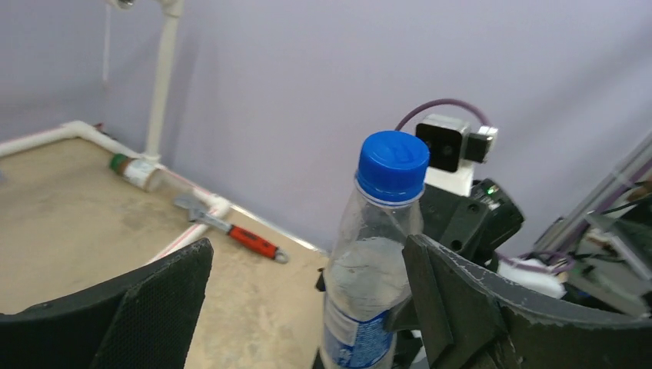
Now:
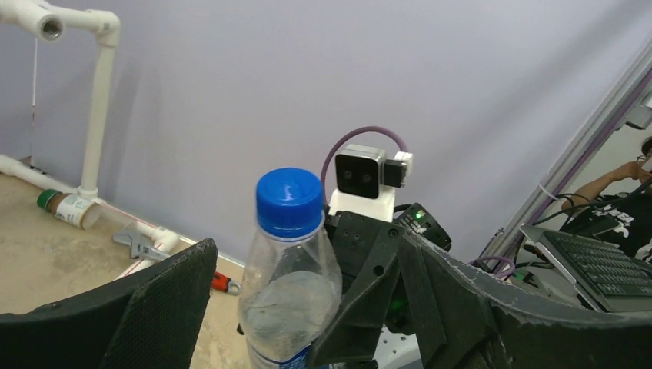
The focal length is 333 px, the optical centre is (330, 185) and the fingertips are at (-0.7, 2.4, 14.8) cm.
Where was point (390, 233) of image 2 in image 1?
[470, 208]
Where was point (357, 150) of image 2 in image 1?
[441, 120]
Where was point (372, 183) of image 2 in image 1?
[453, 156]
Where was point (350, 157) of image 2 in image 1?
[432, 127]
